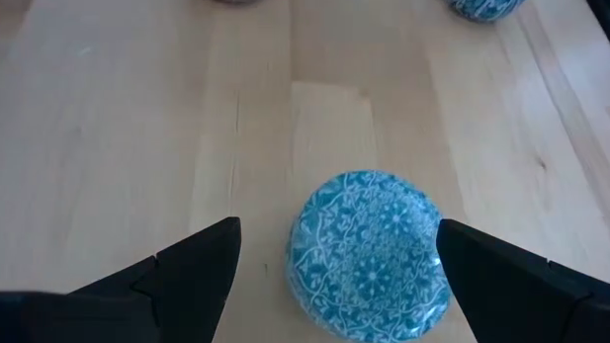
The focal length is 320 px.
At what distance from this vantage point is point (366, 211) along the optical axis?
127 mm

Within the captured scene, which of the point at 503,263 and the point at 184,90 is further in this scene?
the point at 184,90

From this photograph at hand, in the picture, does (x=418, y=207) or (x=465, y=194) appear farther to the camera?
(x=465, y=194)

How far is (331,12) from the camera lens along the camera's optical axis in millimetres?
233

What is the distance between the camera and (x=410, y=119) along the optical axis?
0.204 meters

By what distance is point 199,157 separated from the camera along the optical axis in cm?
16.5

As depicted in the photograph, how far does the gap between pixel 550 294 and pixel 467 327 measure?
0.111 m

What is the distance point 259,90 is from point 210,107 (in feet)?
0.101

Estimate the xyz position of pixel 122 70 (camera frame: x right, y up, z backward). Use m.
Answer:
(-0.101, 0.056, -0.178)

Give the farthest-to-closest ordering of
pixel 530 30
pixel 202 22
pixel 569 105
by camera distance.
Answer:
pixel 530 30, pixel 569 105, pixel 202 22

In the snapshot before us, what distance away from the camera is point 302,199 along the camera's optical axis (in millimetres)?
166

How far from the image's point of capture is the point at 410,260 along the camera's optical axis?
121 millimetres

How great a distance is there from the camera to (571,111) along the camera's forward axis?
0.243 m

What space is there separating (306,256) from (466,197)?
0.386 ft

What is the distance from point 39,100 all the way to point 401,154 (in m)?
0.195

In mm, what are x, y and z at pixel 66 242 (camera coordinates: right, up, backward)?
(-102, -30, -136)

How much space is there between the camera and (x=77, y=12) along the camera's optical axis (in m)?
0.189
